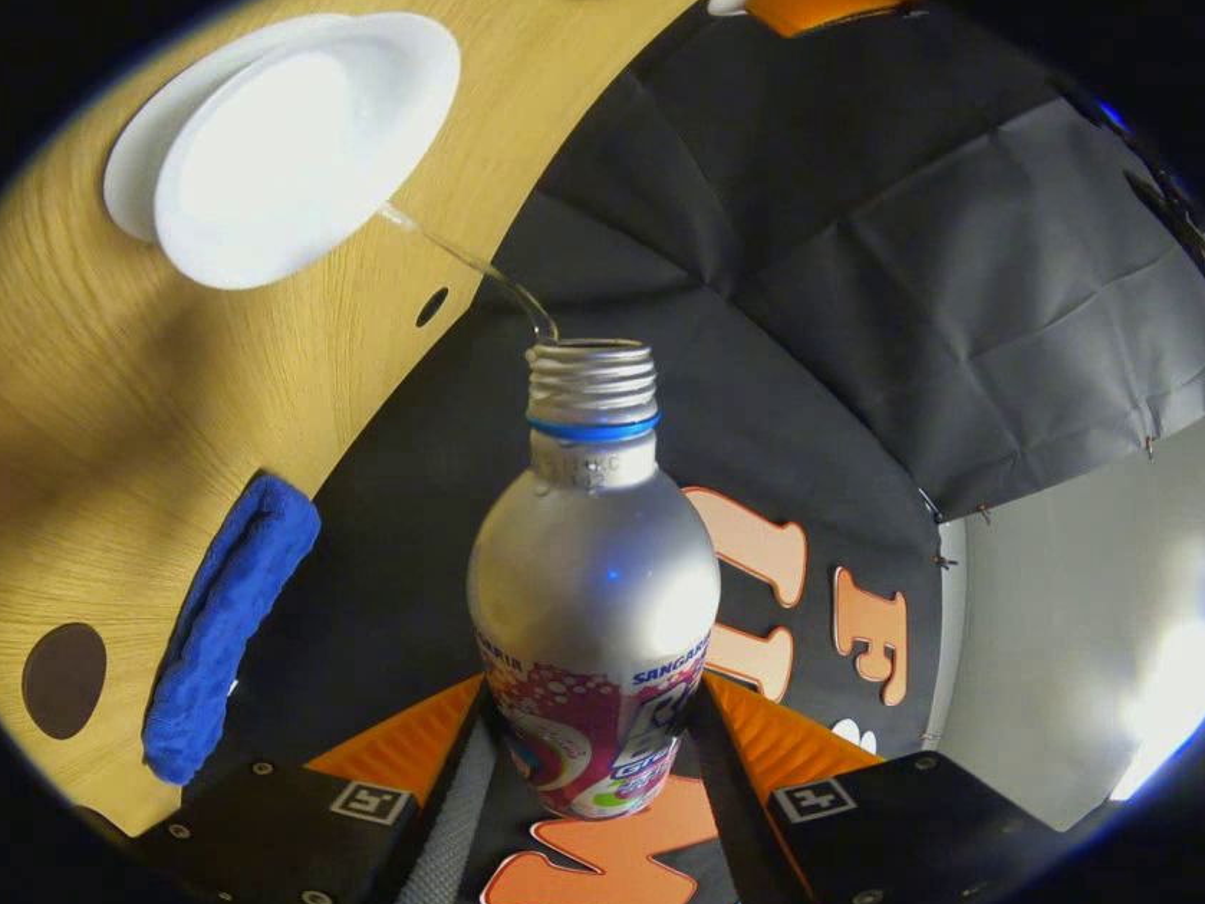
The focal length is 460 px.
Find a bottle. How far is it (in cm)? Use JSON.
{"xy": [593, 562], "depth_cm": 8.7}
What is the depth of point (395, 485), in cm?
55.1
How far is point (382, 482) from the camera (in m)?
0.546
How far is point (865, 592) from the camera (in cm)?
83.9
